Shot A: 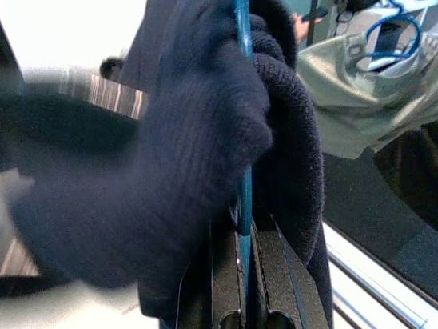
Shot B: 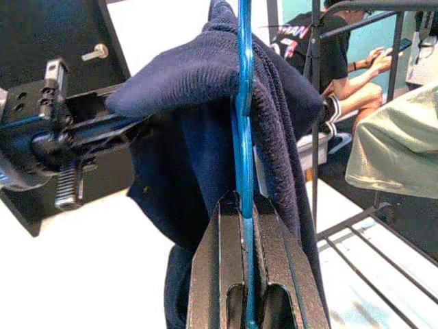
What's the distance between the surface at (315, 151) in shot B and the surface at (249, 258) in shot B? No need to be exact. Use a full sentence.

Measured in 3D, the distance from the surface at (315, 151) in shot B to the surface at (249, 258) in shot B is 79 cm.

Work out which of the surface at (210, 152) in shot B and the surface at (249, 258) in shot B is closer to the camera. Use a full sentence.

The nearer to the camera, of the surface at (210, 152) in shot B and the surface at (249, 258) in shot B, is the surface at (249, 258) in shot B.

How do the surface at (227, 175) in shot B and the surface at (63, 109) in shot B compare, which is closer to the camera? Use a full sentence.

Of the surface at (63, 109) in shot B and the surface at (227, 175) in shot B, the one nearer the lens is the surface at (227, 175) in shot B.

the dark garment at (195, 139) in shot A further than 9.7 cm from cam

Nope.

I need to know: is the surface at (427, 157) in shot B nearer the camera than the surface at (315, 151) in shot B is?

Yep.

